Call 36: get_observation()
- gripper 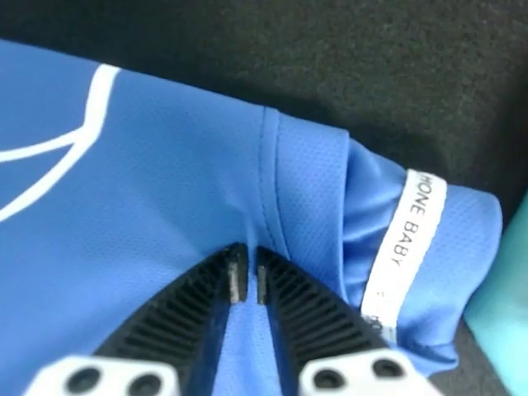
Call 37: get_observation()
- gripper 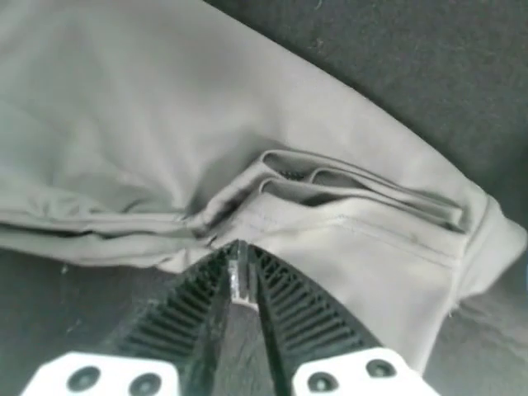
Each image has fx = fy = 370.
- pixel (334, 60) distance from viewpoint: 0.20 m
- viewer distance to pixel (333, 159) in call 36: 0.12 m
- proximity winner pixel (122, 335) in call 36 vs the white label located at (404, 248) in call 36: Pixel (122, 335) in call 36
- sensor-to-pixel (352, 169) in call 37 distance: 0.20 m
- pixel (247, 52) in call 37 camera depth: 0.20 m
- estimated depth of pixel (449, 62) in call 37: 0.20 m
